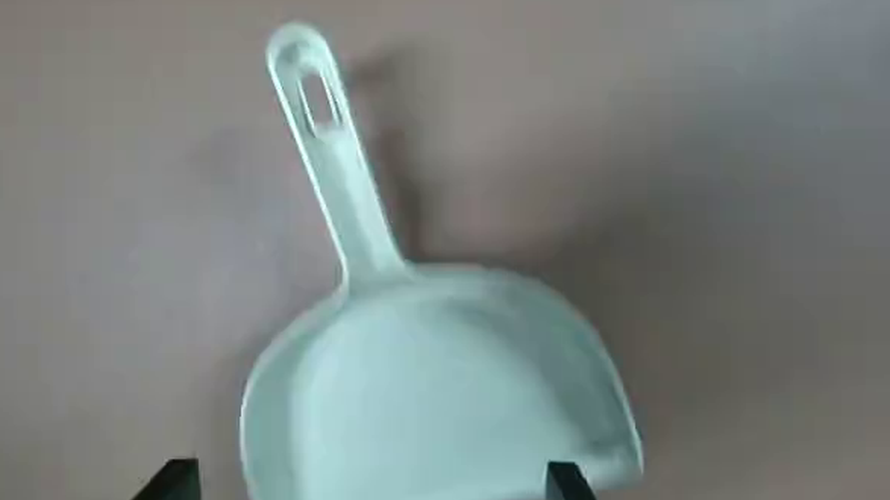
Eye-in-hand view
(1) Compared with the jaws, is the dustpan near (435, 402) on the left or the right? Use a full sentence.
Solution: Compared with the jaws, the dustpan near (435, 402) is off to the right.
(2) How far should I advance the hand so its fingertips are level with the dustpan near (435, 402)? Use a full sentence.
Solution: Ignoring sideways offset, the dustpan near (435, 402) is ahead of the fingertips along the gripper's pointing direction by 21 cm.
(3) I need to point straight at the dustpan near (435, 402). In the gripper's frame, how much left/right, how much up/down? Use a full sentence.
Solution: Aligning the claw with the dustpan near (435, 402) in the end effector's frame takes 2 cm right and 5 cm down.
